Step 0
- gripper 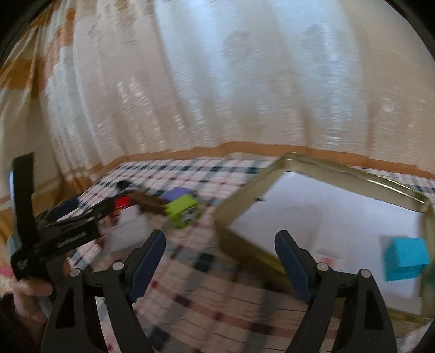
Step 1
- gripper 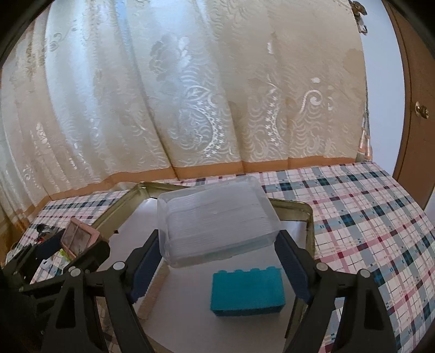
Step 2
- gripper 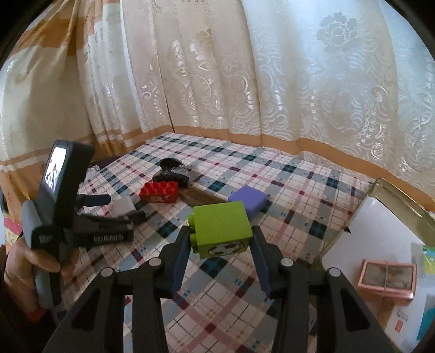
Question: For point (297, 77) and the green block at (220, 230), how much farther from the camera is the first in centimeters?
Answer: 12.3 cm.

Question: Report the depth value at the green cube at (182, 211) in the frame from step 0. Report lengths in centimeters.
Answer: 22.8 cm.

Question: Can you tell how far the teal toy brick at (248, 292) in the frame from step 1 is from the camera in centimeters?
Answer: 12.3 cm.

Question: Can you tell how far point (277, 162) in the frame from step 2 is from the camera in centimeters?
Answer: 31.3 cm.

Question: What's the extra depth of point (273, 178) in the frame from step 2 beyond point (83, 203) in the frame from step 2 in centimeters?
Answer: 8.1 cm.

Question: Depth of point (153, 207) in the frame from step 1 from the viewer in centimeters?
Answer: 28.6 cm.

